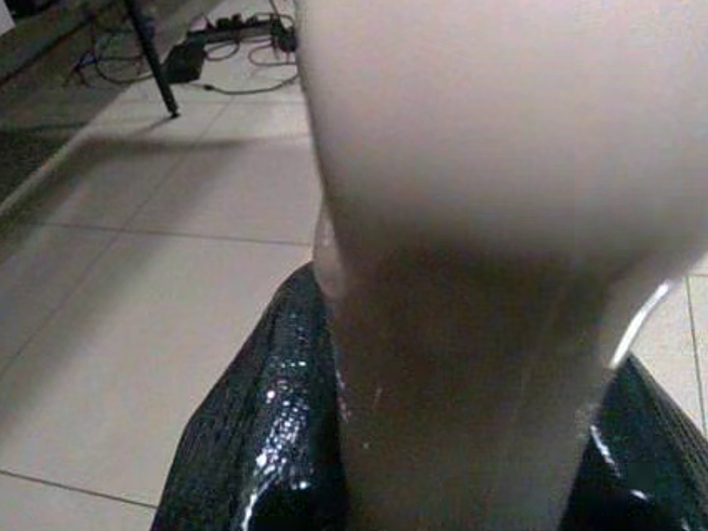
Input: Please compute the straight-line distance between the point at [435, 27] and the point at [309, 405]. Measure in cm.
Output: 3.5
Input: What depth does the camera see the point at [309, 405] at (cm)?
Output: 6.1
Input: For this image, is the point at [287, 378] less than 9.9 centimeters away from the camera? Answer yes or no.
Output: Yes.
